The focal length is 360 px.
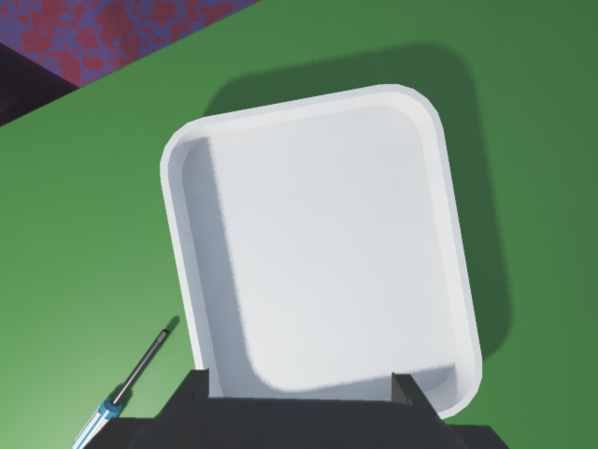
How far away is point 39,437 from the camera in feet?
1.05

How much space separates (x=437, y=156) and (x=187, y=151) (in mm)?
204

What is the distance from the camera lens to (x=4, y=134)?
0.31m

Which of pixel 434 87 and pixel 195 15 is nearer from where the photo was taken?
pixel 434 87

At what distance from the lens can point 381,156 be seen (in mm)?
306

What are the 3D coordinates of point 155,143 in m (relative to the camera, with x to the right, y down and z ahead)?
(-0.125, -0.071, 0.311)

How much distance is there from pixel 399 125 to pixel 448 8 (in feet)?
0.35

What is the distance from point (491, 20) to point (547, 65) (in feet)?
0.20

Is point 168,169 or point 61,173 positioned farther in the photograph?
point 61,173

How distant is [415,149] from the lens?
0.30 meters

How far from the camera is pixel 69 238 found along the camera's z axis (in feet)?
1.03

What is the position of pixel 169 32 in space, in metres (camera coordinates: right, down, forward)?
(-0.370, -0.550, 1.021)

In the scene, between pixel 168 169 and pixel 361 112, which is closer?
pixel 168 169

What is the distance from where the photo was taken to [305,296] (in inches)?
12.20

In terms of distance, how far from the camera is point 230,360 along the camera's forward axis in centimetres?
31.2

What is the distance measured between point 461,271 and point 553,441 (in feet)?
0.61

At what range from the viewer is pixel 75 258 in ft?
1.03
